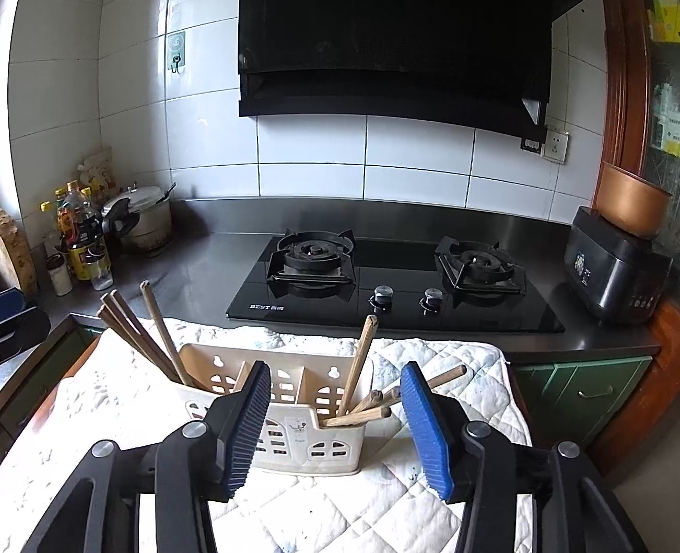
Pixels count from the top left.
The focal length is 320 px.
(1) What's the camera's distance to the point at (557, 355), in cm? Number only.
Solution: 55.3
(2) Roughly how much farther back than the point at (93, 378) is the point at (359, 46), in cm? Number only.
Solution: 28.1
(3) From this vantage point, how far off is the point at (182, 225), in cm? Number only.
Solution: 102.8
